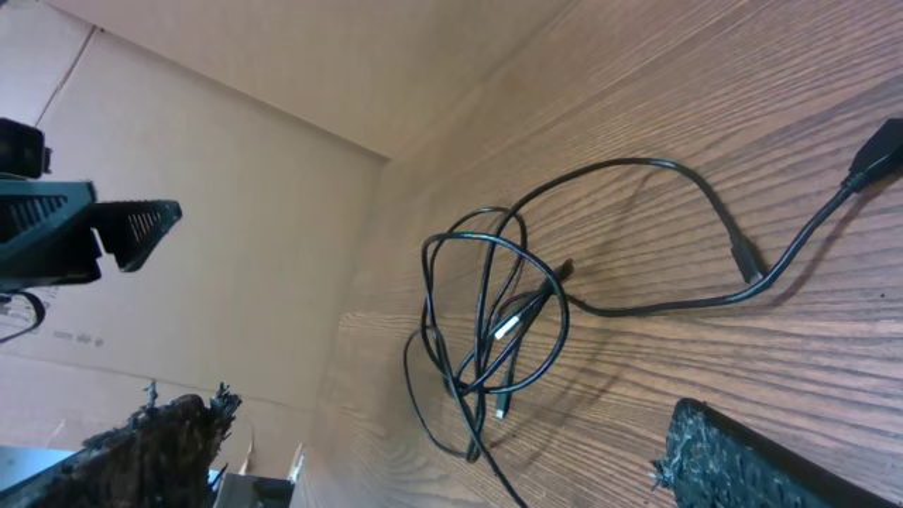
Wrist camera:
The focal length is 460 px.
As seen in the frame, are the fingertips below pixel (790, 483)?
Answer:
no
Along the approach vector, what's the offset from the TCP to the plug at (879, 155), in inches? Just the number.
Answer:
5.4
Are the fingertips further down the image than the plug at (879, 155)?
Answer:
yes
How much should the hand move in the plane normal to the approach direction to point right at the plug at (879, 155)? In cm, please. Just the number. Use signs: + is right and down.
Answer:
(+19.7, -2.5)
